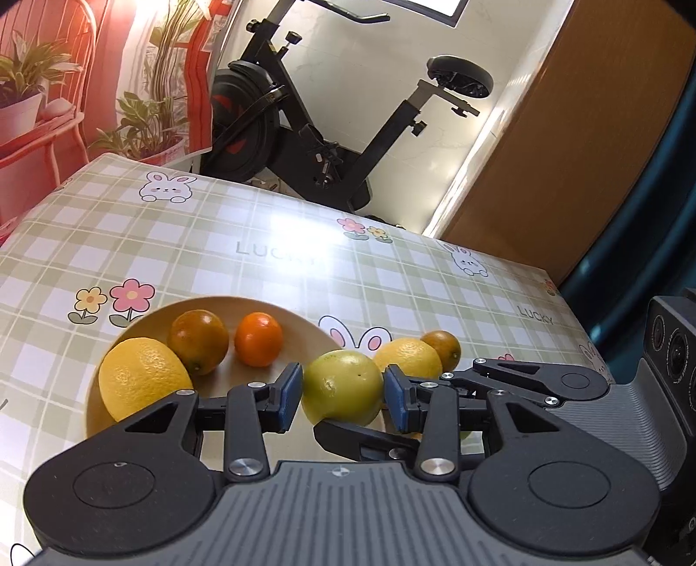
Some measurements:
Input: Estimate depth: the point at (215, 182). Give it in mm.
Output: 411 mm
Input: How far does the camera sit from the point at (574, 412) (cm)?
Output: 12.2 cm
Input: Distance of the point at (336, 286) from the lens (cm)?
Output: 33.7 cm
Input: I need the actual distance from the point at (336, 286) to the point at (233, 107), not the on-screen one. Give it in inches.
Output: 39.3 in
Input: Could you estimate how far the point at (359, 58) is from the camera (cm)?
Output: 101.0 cm
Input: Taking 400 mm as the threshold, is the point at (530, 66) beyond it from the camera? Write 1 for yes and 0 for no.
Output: 1
